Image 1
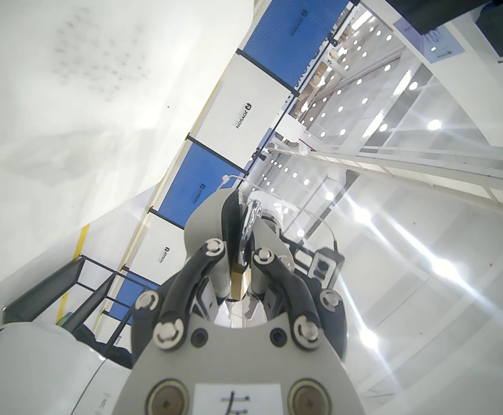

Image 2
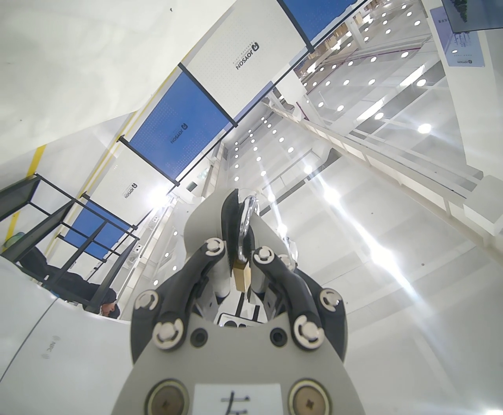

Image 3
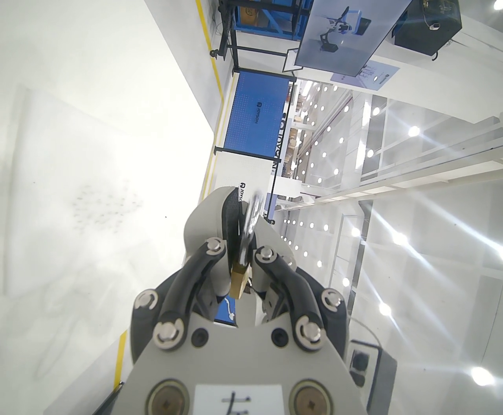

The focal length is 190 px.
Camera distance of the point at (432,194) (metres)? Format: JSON {"value_m": 5.54}
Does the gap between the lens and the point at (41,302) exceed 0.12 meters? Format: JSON {"value": true}
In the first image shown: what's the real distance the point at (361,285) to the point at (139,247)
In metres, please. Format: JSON {"value_m": 7.85}
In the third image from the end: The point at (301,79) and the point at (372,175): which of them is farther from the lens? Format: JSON {"value": "point at (372,175)"}
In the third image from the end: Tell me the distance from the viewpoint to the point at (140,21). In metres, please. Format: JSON {"value_m": 0.19}
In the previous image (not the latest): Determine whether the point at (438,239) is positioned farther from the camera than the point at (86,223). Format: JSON {"value": true}
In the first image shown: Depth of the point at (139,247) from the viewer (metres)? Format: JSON {"value_m": 4.18}
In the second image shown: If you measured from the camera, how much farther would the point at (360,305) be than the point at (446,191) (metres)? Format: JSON {"value_m": 1.33}
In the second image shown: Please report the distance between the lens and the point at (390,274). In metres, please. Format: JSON {"value_m": 6.31}
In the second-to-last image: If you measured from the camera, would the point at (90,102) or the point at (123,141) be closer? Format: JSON {"value": "point at (90,102)"}
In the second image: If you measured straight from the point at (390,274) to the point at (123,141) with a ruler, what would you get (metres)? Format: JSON {"value_m": 8.58}
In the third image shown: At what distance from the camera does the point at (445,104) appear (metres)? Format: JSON {"value_m": 2.94}
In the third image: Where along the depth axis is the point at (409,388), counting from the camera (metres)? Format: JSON {"value_m": 4.73}
